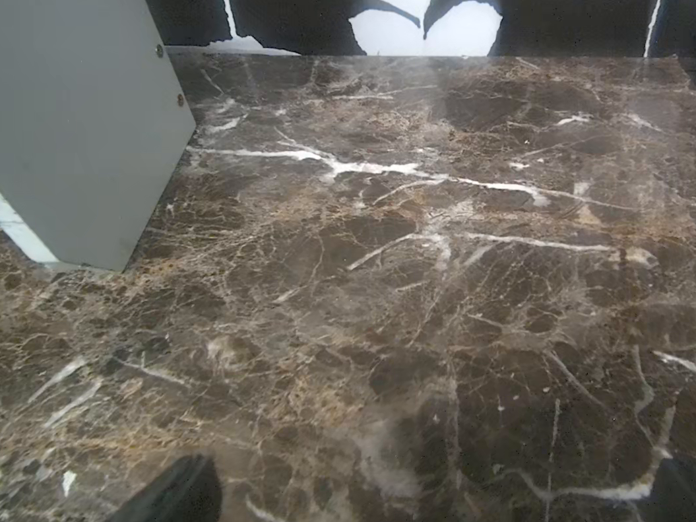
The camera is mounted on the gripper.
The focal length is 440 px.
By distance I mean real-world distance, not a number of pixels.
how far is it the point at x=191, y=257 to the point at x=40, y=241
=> 0.067 m.
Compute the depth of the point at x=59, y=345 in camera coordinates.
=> 0.238 m.
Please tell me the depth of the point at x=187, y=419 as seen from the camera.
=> 0.205 m.
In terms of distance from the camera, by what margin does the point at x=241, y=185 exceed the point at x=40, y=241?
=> 0.085 m.
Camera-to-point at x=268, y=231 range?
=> 0.266 m.
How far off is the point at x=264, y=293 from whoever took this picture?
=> 0.239 m.
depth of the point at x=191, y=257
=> 0.260 m.
